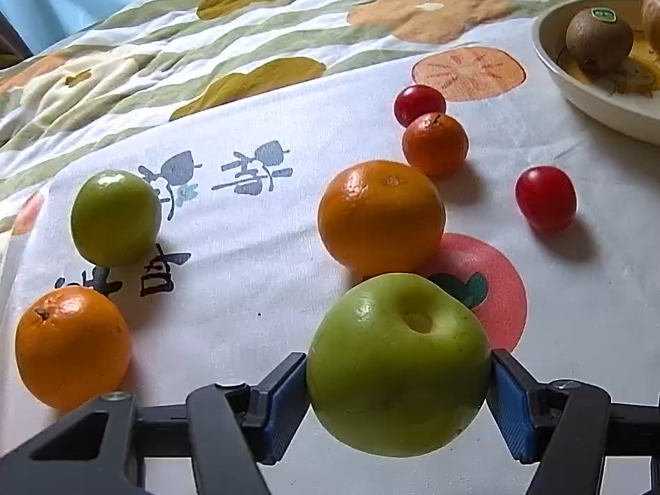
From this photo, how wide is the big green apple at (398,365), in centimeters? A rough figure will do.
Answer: roughly 5 centimeters
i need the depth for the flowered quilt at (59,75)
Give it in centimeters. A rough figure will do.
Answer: roughly 88 centimeters
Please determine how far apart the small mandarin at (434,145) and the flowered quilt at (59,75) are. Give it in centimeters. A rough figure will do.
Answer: roughly 100 centimeters
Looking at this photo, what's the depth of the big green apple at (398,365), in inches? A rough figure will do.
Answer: roughly 5 inches
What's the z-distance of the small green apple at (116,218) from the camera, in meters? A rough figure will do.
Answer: roughly 0.25 meters
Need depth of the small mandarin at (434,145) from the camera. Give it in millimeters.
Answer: roughly 279 millimeters
